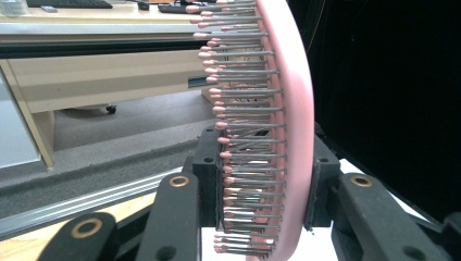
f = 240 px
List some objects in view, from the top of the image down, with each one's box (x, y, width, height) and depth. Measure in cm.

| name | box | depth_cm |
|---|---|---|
| black curtain | [290, 0, 171, 221] | 114.0 |
| beige desk | [0, 3, 203, 163] | 106.7 |

